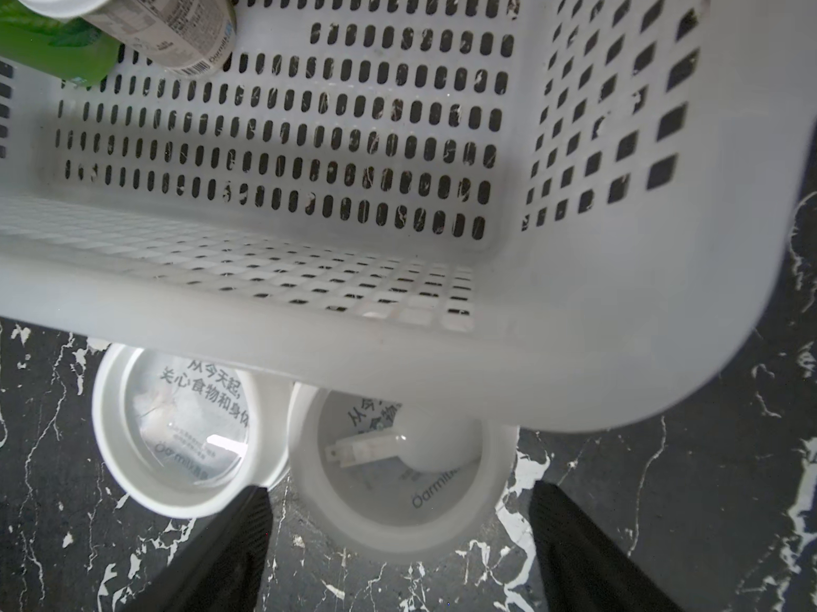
How much do I need to move up or down, in my own frame, to center the gripper on the basket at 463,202 (meters)? A rough figure will do. Format: JSON Count up as positive.
=> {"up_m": 0.05}
Is the small white-lidded yogurt cup at 190,420 positioned less than 0.19m from the arm's fingertips? Format: JSON
=> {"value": true}
Looking at the image, is the basket situated on the gripper's left or right? Format: JSON
=> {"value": "right"}
In the approach direction, what's the distance between the fingertips and the basket (meters)? A rough figure will do. Format: JSON
=> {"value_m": 0.11}
